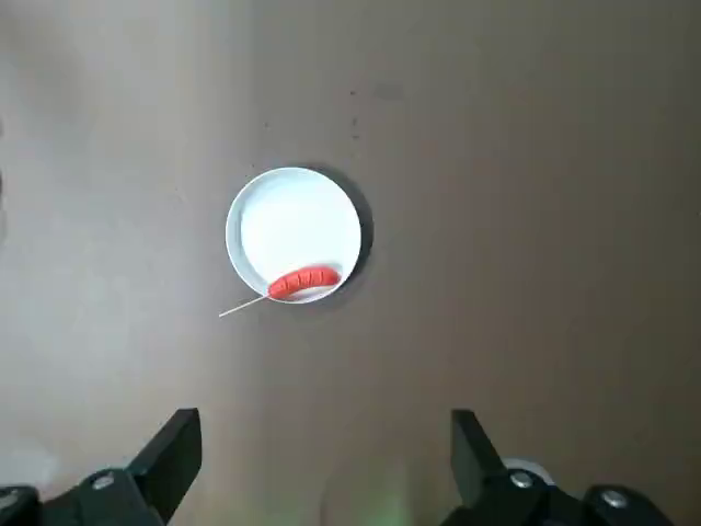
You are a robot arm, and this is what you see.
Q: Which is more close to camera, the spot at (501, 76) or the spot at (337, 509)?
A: spot at (501, 76)
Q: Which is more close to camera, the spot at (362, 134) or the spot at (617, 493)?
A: spot at (617, 493)
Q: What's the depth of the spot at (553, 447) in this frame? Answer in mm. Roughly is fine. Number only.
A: 624
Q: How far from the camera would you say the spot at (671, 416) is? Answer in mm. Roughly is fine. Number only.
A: 606
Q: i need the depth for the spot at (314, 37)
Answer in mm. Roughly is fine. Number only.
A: 549
